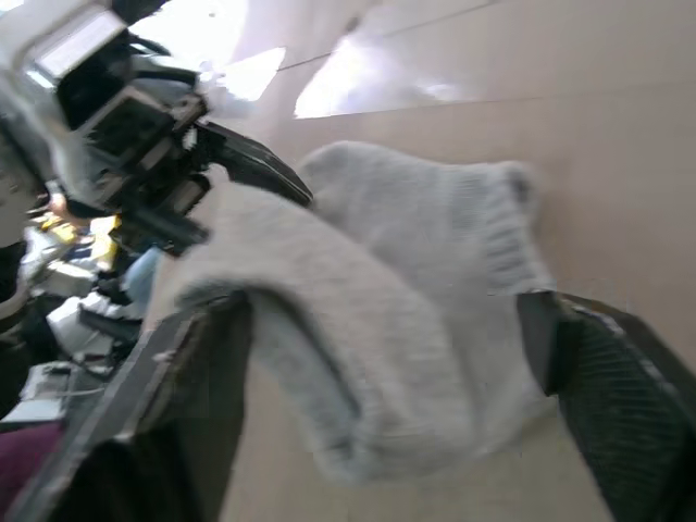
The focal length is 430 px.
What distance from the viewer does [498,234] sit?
158 millimetres

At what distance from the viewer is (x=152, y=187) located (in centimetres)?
21.1

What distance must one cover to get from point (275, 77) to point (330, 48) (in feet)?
0.28

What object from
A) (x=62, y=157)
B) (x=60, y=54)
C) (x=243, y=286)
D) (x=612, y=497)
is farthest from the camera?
(x=62, y=157)

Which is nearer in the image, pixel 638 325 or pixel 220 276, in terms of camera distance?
pixel 638 325

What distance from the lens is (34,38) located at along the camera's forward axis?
149 mm

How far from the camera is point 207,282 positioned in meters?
0.09

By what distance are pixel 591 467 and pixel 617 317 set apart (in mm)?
27

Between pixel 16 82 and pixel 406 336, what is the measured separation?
0.566ft

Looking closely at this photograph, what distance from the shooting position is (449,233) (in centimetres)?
16.5

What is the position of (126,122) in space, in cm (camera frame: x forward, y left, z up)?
(19.1, 10.0, 6.2)

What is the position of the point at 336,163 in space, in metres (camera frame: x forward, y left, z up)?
(0.220, 0.006, 0.049)

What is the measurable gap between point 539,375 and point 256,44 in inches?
18.20

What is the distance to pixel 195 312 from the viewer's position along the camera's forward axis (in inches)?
3.06

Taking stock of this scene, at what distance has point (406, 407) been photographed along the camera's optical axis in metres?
0.09

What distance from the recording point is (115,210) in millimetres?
203

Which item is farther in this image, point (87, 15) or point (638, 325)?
point (87, 15)

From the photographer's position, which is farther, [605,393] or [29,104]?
[29,104]

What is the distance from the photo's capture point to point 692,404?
0.06 m

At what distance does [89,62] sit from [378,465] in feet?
0.57

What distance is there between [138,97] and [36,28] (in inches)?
1.88

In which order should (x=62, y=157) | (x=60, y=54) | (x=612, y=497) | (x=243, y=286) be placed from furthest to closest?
(x=62, y=157) → (x=60, y=54) → (x=243, y=286) → (x=612, y=497)

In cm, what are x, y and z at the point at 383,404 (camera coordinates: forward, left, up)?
(9.1, -0.8, -3.1)
